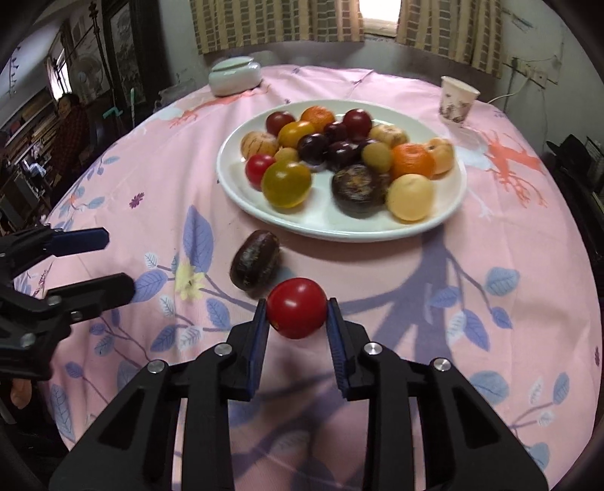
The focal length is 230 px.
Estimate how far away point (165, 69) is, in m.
1.046
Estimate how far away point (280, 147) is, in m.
0.227
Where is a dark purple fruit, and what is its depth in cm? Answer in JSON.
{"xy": [255, 264], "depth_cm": 13.8}
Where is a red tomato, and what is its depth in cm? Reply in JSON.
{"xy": [296, 308], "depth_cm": 10.4}
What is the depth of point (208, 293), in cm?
16.0
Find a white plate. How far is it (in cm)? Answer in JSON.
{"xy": [449, 206], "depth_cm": 15.1}
